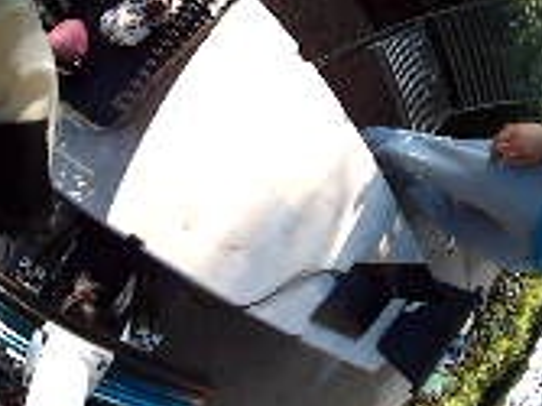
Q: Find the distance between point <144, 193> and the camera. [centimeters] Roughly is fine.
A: Approximately 48 centimeters.
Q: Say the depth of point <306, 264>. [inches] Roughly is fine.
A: Approximately 27 inches.
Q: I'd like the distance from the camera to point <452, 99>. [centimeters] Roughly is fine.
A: Approximately 100 centimeters.
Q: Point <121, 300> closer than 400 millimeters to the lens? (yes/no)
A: No.
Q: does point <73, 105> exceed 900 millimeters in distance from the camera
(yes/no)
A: No.
